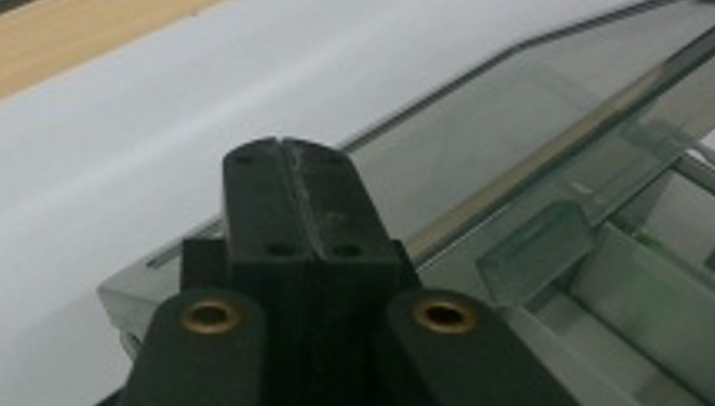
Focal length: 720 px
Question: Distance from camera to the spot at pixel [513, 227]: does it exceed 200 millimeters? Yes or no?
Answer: no

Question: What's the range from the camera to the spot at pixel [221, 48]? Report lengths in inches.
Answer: 14.0 inches

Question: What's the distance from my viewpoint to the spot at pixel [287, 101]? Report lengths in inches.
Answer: 13.2 inches

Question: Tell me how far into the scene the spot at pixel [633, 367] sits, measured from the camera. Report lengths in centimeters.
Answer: 26.2 centimeters

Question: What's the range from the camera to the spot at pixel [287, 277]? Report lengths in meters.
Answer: 0.080 meters

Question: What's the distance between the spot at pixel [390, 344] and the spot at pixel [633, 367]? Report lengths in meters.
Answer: 0.213 meters

